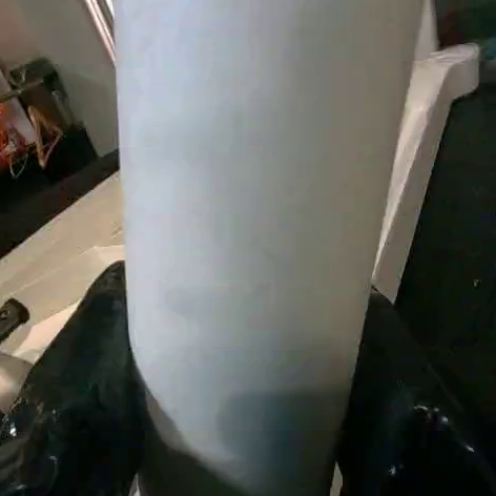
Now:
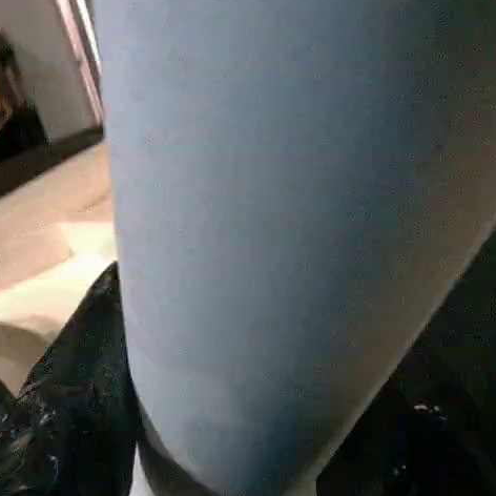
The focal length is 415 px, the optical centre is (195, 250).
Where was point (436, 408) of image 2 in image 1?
on the gripper
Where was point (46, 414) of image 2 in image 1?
on the gripper
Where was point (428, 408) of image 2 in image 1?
on the gripper
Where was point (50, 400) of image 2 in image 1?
on the gripper
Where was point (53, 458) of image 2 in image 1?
on the gripper
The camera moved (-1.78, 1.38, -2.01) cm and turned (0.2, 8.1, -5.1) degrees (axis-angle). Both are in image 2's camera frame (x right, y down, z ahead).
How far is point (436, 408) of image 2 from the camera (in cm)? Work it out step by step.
Match in image 1: it moves with the camera, so can't triangulate
Depth ≈ 6.3 cm
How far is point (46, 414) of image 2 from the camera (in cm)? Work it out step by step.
Match in image 1: it moves with the camera, so can't triangulate
Depth ≈ 6.1 cm
